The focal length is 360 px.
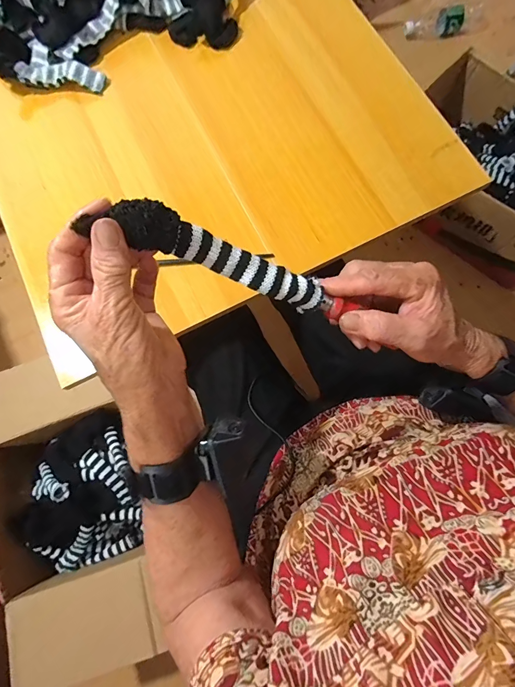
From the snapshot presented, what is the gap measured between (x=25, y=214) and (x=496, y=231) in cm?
92.0

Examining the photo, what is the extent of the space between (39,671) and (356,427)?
667 mm

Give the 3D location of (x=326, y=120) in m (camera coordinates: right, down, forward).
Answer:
(0.095, -0.309, 0.499)

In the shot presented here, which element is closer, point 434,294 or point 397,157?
point 434,294

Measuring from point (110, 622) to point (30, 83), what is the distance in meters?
0.90

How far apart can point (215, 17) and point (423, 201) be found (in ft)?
1.32

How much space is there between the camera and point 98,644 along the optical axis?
24.91 inches

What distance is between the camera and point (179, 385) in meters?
0.27

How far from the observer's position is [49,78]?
20.70 inches

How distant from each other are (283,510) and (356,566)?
153 mm

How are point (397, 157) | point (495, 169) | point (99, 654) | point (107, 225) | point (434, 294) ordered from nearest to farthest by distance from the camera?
point (107, 225) → point (434, 294) → point (397, 157) → point (99, 654) → point (495, 169)

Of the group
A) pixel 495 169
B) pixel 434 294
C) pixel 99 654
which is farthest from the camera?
pixel 495 169

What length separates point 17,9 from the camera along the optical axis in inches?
21.12

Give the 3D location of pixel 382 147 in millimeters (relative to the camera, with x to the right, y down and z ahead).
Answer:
(168, -263, 484)

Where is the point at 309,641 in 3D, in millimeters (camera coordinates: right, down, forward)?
(32, 183, 221)

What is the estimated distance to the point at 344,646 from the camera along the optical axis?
0.673 feet

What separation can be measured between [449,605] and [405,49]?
5.473 feet

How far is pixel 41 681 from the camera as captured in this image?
581 mm

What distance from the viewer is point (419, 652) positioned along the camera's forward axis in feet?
0.60

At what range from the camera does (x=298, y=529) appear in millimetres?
306

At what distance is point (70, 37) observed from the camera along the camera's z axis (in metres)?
0.53

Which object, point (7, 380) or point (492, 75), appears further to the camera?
point (492, 75)

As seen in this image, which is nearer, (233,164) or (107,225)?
(107,225)
